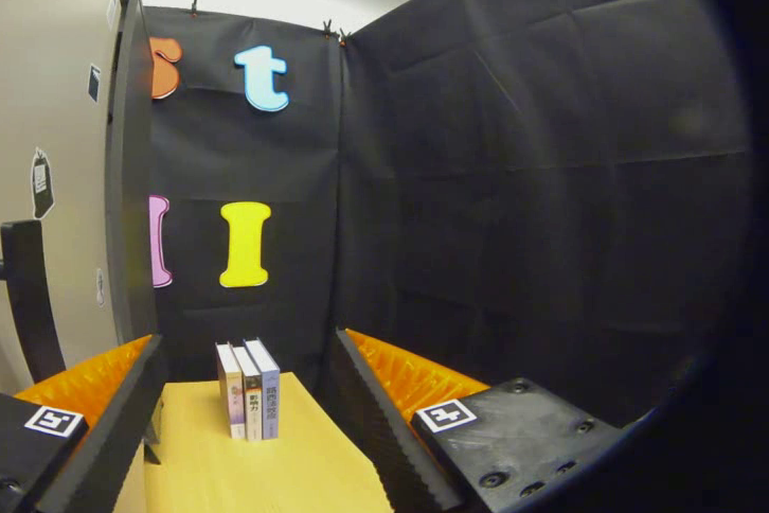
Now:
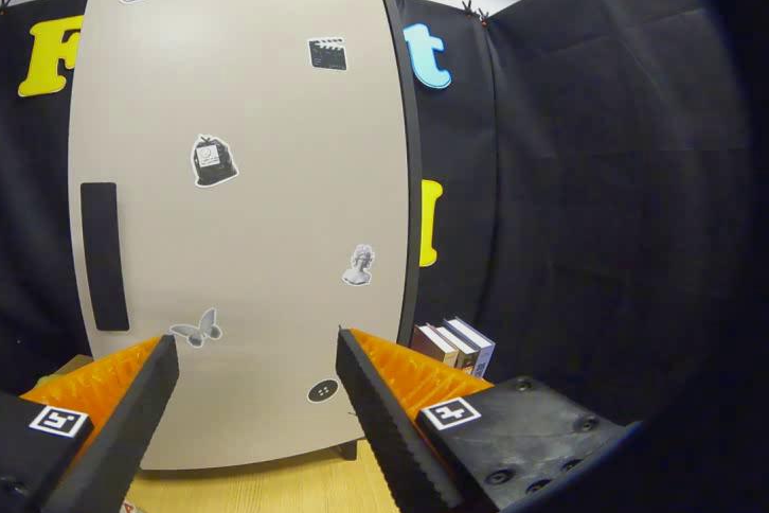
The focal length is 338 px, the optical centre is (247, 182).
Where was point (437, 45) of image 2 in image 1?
[279, 67]
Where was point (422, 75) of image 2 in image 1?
[253, 98]
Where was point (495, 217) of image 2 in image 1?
[335, 238]
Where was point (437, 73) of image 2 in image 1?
[273, 96]
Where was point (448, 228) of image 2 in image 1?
[280, 249]
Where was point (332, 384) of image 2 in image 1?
hidden
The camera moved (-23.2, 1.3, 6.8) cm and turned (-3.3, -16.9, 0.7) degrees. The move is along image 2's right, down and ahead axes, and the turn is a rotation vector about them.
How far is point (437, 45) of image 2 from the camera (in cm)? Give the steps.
Same point in image 1: (279, 67)
Lens distortion: too large to triangulate
Depth by eye: about 96.4 cm
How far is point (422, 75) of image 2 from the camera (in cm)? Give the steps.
Same point in image 1: (253, 98)
Lens distortion: too large to triangulate
Depth by eye: about 94.7 cm
